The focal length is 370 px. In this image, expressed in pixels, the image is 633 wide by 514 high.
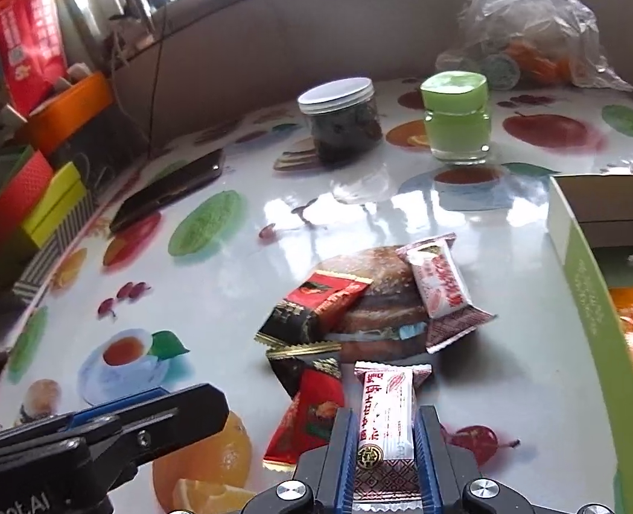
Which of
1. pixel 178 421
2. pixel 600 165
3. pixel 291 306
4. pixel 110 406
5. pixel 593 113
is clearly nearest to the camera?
pixel 178 421

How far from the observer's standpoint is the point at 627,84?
0.267 metres

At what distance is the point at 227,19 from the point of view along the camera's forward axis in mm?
516

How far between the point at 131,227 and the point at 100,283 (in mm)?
89

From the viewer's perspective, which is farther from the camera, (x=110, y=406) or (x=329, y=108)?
(x=329, y=108)

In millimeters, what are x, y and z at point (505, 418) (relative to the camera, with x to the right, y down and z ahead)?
(75, 64, 125)

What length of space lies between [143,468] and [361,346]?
14.1 cm

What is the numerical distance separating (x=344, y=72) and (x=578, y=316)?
51.5 cm

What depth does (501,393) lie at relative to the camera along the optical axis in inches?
5.25

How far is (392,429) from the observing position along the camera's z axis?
105 millimetres

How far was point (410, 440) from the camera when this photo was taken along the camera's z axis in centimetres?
10.0

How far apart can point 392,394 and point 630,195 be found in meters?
0.182

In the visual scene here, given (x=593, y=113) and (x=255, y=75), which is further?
(x=255, y=75)

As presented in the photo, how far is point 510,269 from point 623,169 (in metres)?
0.159

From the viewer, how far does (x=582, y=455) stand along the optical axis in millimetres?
100

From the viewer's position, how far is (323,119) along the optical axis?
32.3 cm

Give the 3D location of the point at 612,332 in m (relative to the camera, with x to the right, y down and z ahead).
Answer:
(0.110, 0.024, 0.104)

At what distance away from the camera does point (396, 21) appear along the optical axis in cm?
46.9

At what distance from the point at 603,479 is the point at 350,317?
0.145 m

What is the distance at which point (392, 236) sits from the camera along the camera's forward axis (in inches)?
9.09

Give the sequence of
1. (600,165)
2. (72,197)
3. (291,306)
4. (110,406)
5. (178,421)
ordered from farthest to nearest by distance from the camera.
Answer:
(72,197) > (600,165) > (291,306) > (110,406) > (178,421)

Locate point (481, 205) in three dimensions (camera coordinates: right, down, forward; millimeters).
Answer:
(107, -37, 227)
